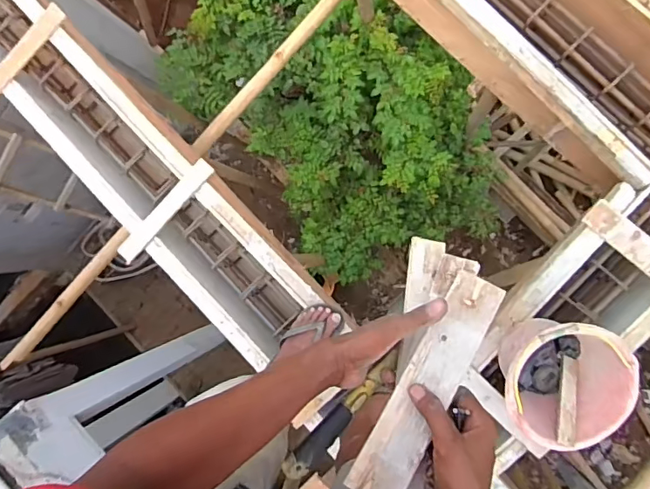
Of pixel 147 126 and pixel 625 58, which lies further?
pixel 147 126

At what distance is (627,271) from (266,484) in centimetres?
102.4

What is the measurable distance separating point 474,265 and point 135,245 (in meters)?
1.090

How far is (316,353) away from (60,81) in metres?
1.565

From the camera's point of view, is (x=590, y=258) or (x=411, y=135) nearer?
(x=590, y=258)

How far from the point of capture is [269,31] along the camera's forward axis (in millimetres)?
2454

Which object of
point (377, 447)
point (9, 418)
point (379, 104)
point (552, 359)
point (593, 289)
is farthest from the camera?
point (379, 104)

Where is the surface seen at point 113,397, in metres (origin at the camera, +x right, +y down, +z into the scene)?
(-1.106, 0.802, 2.590)

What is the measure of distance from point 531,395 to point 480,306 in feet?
2.632

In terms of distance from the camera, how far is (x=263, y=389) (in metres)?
0.481

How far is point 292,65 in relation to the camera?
2.373m

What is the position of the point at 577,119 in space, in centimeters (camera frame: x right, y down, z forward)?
(61.6, -30.6, 122.1)

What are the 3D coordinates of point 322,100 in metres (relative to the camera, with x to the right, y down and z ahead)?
(-0.014, -0.710, 2.465)

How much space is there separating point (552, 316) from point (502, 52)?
2.239 feet

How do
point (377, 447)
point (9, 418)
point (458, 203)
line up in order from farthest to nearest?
point (458, 203)
point (9, 418)
point (377, 447)

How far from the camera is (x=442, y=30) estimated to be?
1.498 meters

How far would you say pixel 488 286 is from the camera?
21.43 inches

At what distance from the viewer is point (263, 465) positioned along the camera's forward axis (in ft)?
2.333

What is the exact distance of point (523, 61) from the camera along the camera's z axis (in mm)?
1227

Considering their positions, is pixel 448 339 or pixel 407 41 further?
pixel 407 41

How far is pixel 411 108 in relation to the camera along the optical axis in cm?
227.2

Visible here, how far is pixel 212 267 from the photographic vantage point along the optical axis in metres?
1.414

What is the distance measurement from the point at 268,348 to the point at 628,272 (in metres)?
0.947
